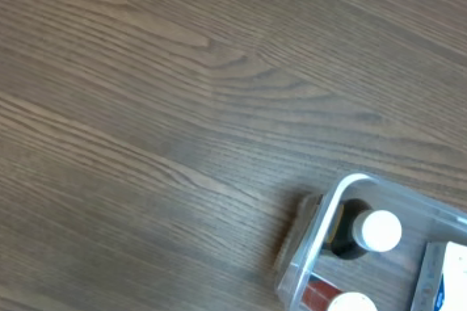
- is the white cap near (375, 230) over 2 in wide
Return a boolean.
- false
